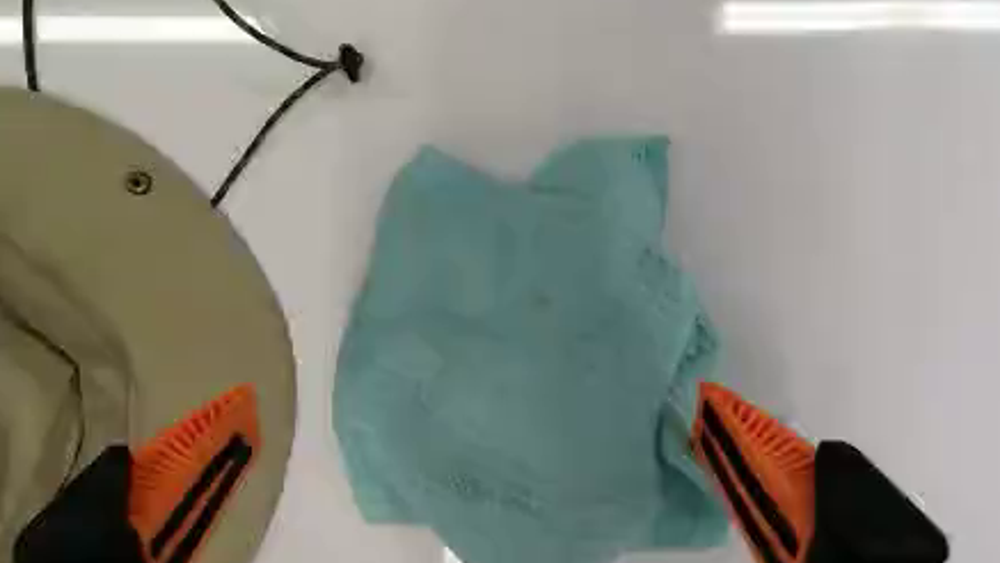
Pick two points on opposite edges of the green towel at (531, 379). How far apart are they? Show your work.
Physical size ≈ 17.7 cm
Endpoints: (333, 392), (712, 369)
Apparent size = √((712 − 333)² + (392 − 369)²) = 380 px
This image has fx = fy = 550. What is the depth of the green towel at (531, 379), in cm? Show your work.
Depth = focal length × physical size ÷ apparent size = 550 × 17.7 ÷ 380 = 25.6 cm
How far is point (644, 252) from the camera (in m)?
0.235
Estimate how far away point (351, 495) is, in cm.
28.3
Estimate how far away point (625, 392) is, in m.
0.229
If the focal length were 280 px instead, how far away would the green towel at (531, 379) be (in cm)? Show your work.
Depth = focal length × physical size ÷ apparent size = 280 × 17.7 ÷ 380 = 13.0 cm
